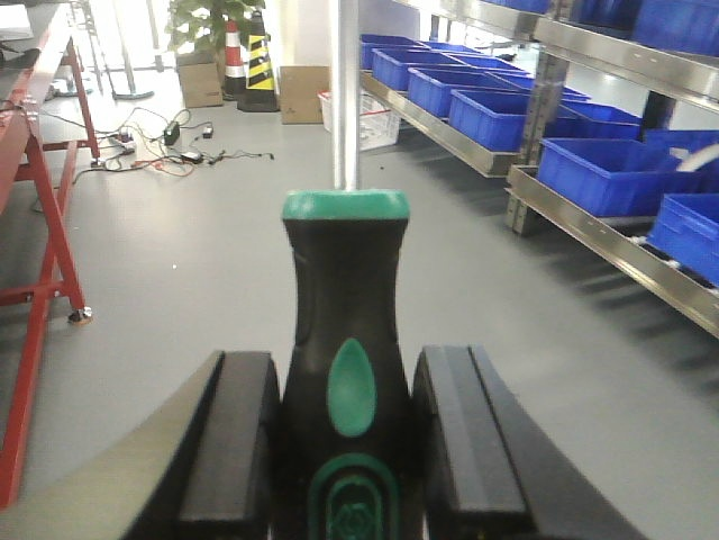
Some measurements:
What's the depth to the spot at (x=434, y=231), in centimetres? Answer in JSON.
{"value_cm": 246}
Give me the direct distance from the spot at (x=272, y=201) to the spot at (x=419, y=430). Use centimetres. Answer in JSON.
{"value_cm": 258}
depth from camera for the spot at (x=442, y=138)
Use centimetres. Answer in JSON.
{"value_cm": 258}
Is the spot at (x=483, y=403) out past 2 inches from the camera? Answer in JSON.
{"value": true}
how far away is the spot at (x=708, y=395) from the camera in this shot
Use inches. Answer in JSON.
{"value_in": 66}
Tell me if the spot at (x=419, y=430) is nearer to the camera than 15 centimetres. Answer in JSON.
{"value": true}
